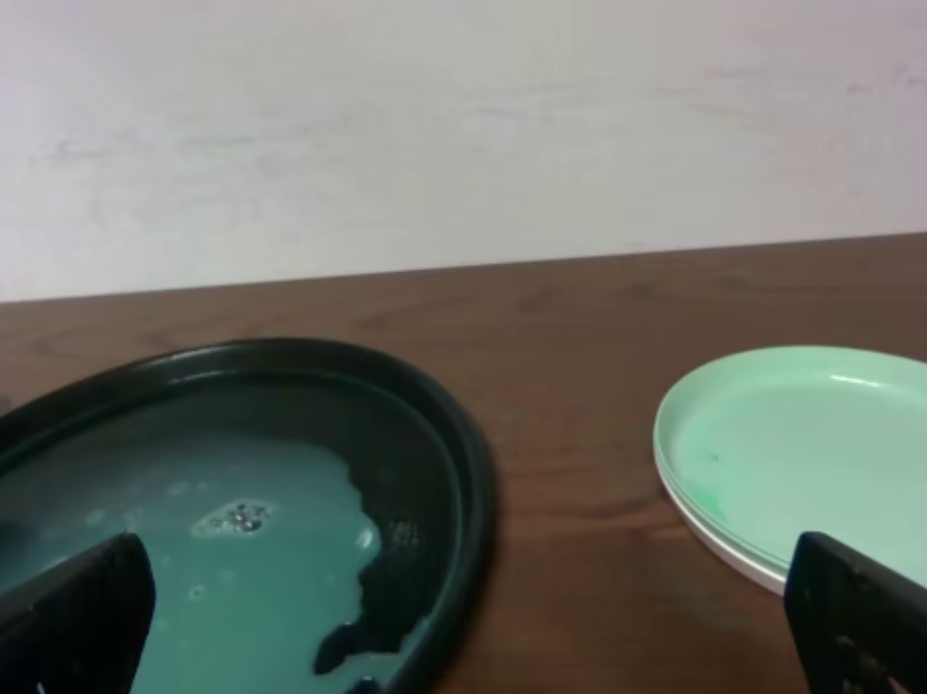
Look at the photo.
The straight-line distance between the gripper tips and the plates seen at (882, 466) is 312 mm.
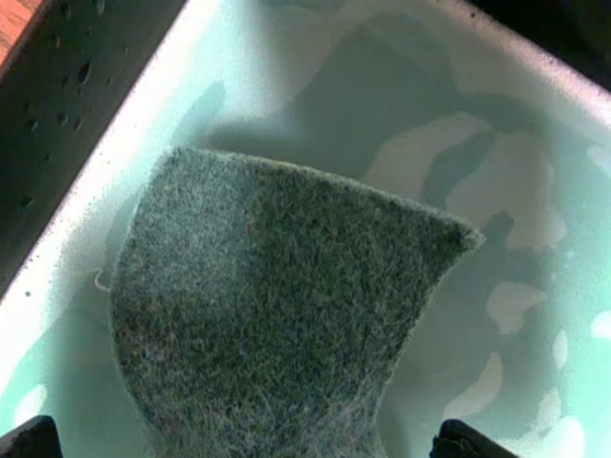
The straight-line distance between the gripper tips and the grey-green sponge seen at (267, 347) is 21 mm.
